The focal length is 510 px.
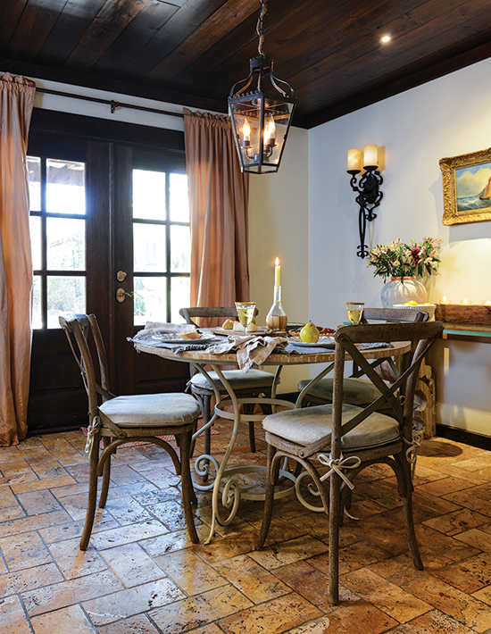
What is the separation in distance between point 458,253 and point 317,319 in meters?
1.58

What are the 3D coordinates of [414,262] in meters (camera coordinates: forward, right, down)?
(3.47, 1.15, -0.37)

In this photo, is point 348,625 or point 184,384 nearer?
point 348,625

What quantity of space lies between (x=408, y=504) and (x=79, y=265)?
2.87 meters

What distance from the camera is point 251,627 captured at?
1507 mm

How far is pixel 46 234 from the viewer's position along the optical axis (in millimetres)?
3664

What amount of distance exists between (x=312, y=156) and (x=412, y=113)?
118cm

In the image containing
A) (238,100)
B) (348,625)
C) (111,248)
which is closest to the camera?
(348,625)

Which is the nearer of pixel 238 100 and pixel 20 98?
pixel 238 100

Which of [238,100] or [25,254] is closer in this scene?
[238,100]

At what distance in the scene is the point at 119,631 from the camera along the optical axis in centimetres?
148

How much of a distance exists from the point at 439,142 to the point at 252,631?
127 inches

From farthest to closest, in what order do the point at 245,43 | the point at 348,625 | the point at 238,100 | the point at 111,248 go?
the point at 111,248 → the point at 245,43 → the point at 238,100 → the point at 348,625

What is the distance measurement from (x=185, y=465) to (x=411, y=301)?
6.74 ft

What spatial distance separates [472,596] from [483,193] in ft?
7.98

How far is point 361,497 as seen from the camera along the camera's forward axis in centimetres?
249

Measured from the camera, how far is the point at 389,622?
1528 millimetres

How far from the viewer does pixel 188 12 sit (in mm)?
2838

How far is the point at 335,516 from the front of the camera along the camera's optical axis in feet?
5.40

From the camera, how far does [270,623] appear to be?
1.53 metres

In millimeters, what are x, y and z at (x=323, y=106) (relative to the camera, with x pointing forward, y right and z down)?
(4426, 674, -1814)

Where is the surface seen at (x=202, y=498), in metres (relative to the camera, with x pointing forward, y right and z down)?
(2.48, -0.21, 0.88)

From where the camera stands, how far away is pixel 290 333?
96.0 inches
